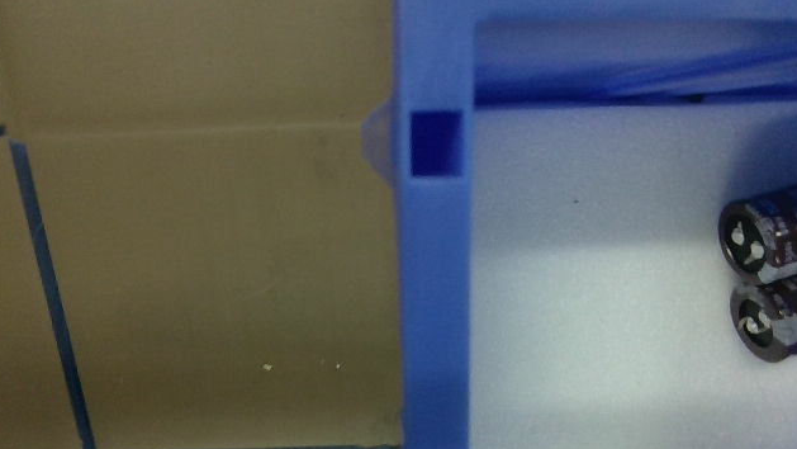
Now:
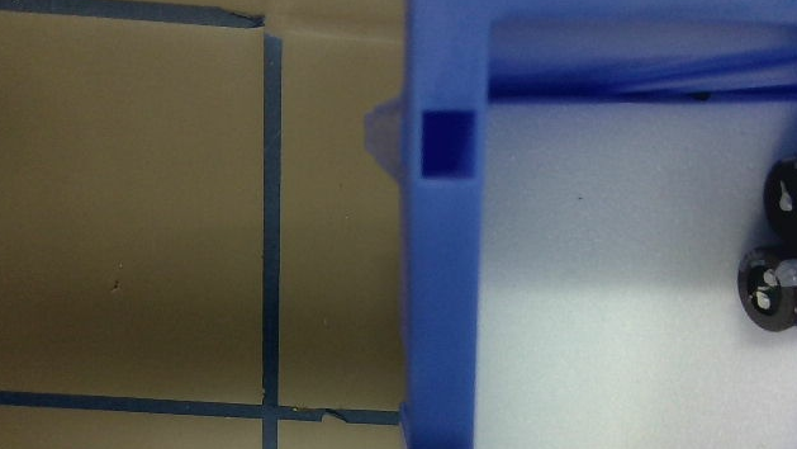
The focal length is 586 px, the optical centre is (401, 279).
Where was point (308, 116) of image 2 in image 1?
[64, 205]
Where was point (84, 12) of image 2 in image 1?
out of view
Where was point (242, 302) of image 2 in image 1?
[45, 370]
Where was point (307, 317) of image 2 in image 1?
[104, 377]
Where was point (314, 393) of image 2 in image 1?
[127, 441]
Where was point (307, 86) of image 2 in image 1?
[57, 180]
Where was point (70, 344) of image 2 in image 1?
out of view
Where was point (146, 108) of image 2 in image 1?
out of view
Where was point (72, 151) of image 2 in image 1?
out of view
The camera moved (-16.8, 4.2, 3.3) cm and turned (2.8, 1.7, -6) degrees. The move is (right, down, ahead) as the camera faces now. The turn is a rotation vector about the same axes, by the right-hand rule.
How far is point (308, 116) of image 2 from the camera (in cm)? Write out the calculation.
Same point in image 1: (64, 205)
Lens distortion: small
With the camera's turn undone = (64, 205) rotated by (-2.8, -1.7, 6) degrees = (51, 197)
Parallax in x = 51 − 308 = -257 px
Pixels from centre = 51 − 401 = -350 px
Depth = (focal length × move right − pixels from centre × move ahead) ÷ parallax = (586 × (-16.8) − (-350) × 3.3) ÷ (-257) = (-9844.8 − (-1155)) ÷ (-257) = -8689.8 ÷ (-257) = 33.8 cm
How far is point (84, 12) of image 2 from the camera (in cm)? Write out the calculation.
Same point in image 1: out of view, so can't triangulate
Estimated depth ≈ 32.5 cm
